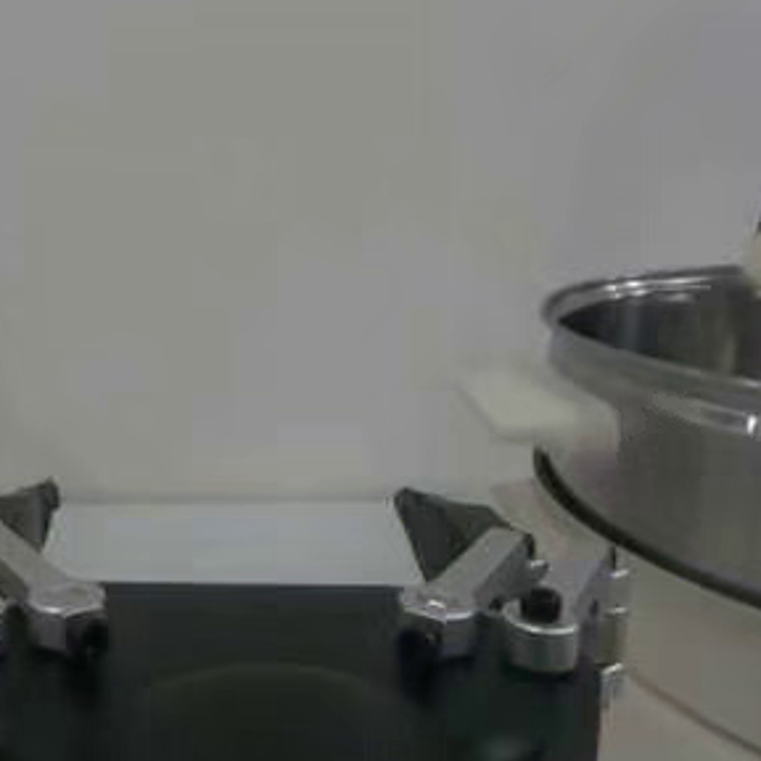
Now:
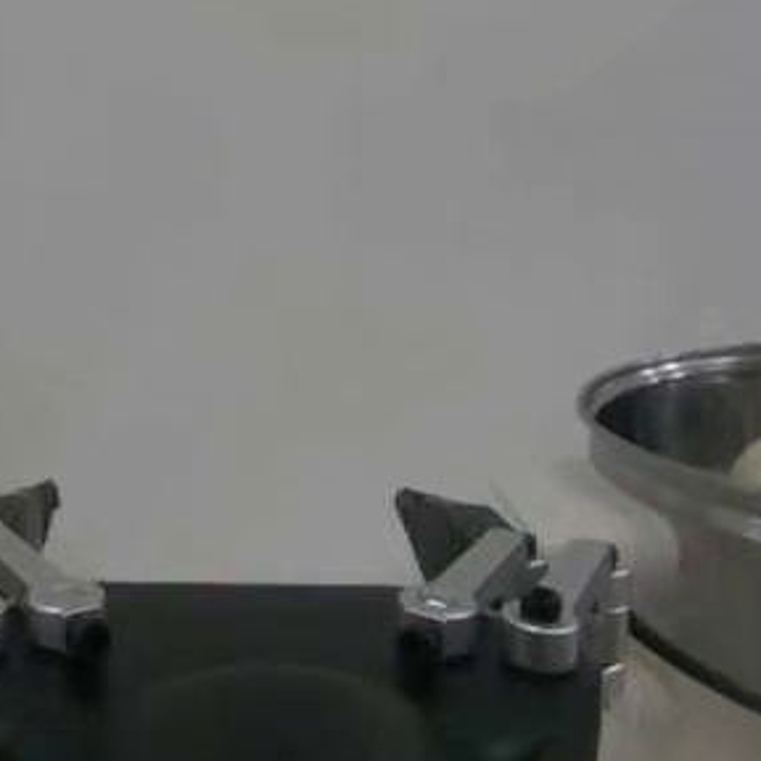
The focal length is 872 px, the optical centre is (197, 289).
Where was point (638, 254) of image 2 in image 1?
[617, 187]
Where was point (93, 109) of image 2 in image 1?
[89, 23]
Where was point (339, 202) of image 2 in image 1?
[328, 124]
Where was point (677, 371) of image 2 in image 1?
[639, 288]
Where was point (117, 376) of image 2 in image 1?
[105, 289]
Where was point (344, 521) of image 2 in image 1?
[320, 436]
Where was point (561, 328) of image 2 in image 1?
[538, 257]
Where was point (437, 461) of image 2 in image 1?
[411, 381]
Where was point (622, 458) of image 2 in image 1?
[579, 355]
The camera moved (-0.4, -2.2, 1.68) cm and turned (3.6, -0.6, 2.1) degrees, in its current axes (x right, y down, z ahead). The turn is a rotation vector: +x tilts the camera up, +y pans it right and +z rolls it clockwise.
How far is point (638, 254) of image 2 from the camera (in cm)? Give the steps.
In image 1: (617, 187)
Lens distortion: small
With the camera's turn undone = (617, 187) rotated by (-3.6, 0.6, -2.1) degrees = (623, 226)
Parallax in y = 226 - 254 = -28 px
Pixels from centre = 226 - 289 = -63 px
Depth = (focal length · move down - pixels from centre · move ahead) / parallax = (872 · (-2.2) - (-63) · 1.68) / (-28) = (-1918.4 - (-105.84)) / (-28) = -1812.56 / (-28) = 64.7 cm
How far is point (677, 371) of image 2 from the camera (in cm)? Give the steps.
In image 1: (639, 288)
Lens distortion: small
With the camera's turn undone = (639, 288) rotated by (-3.6, 0.6, -2.1) degrees = (652, 326)
Parallax in y = 326 - 371 = -45 px
Pixels from centre = 326 - 289 = 37 px
Depth = (focal length · move down - pixels from centre · move ahead) / parallax = (872 · (-2.2) - 37 · 1.68) / (-45) = (-1918.4 - 62.16) / (-45) = -1980.56 / (-45) = 44.0 cm
